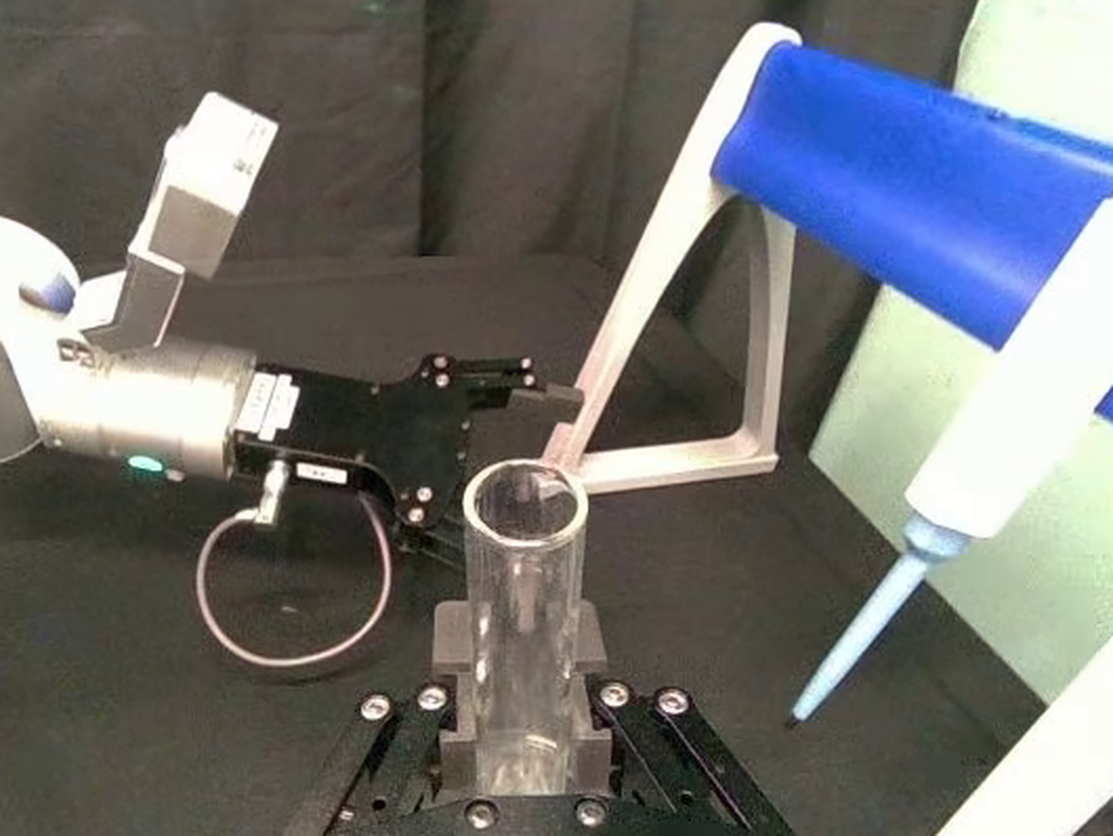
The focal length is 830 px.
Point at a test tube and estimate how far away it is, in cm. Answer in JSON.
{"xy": [523, 505], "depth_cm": 13.0}
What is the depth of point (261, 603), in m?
0.41
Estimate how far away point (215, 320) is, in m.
0.67
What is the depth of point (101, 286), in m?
0.32
